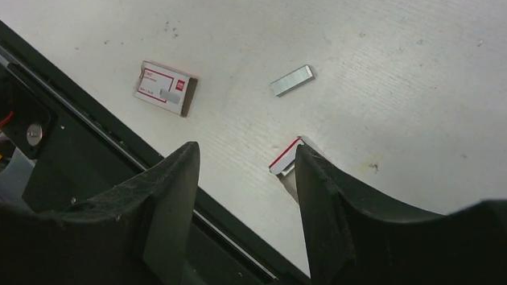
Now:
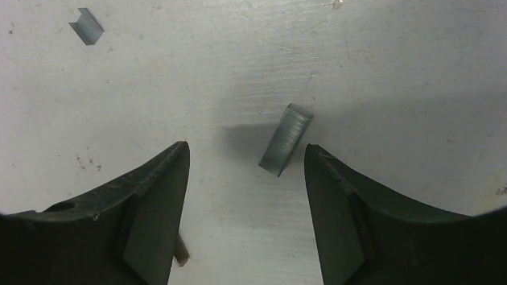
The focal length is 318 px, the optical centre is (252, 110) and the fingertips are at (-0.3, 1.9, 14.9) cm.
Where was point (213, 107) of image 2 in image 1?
[268, 43]
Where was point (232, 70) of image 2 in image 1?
[292, 32]
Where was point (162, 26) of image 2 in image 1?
out of view
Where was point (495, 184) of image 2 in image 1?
[371, 160]
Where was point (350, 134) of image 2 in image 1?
[326, 96]
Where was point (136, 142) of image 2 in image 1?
[211, 35]
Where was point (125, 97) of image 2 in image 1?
[226, 9]
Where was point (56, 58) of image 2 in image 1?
out of view
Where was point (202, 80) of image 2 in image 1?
[274, 27]
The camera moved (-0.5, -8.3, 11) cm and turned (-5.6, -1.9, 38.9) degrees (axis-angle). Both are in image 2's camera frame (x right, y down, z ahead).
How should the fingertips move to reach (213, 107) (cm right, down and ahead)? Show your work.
Match in image 1: (268, 43)
Lens distortion: small
Without the rotation = (268, 43) rotated by (5.6, 1.9, -38.9) degrees = (221, 14)
Shift in y = 14 - 107 = -93 px
Pixels from centre = 14 - 110 = -96 px
Depth = (focal length · move down - pixels from centre · move ahead) / shift = (318 · (-8.3) - (-96) · 11) / (-93) = (-2639.4 - (-1056)) / (-93) = -1583.4 / (-93) = 17.0 cm
Right of the camera = (x - centre x) · depth / focal length = (213 - 252) · 17.0 / 318 = -2.1 cm
Down from the camera = (y - centre y) · depth / focal length = (107 - 110) · 17.0 / 318 = -0.2 cm
From the fingertips = (right, down, depth) - fingertips = (-2.1, -0.2, 17.0) - (-0.3, 1.9, 14.9) = (-1.8, -2.1, 2.1) cm
Between the fingers? no
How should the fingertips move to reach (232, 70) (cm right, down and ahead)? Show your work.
Match in image 1: (292, 32)
Lens distortion: small
Without the rotation = (292, 32) rotated by (5.6, 1.9, -38.9) degrees = (233, -11)
Shift in y = -11 - 70 = -81 px
Pixels from centre = -11 - 110 = -121 px
Depth = (focal length · move down - pixels from centre · move ahead) / shift = (318 · (-8.3) - (-121) · 11) / (-81) = (-2639.4 - (-1331)) / (-81) = -1308.4 / (-81) = 16.2 cm
Right of the camera = (x - centre x) · depth / focal length = (232 - 252) · 16.2 / 318 = -1.0 cm
Down from the camera = (y - centre y) · depth / focal length = (70 - 110) · 16.2 / 318 = -2.0 cm
From the fingertips = (right, down, depth) - fingertips = (-1.0, -2.0, 16.2) - (-0.3, 1.9, 14.9) = (-0.7, -3.9, 1.3) cm
Between the fingers? no
